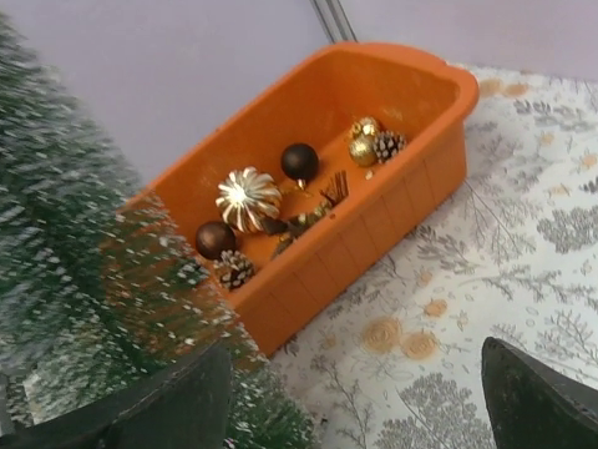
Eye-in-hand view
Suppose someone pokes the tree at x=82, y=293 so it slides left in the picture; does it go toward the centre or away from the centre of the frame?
away from the centre

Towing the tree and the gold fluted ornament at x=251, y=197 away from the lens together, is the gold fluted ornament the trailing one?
no

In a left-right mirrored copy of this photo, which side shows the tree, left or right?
right

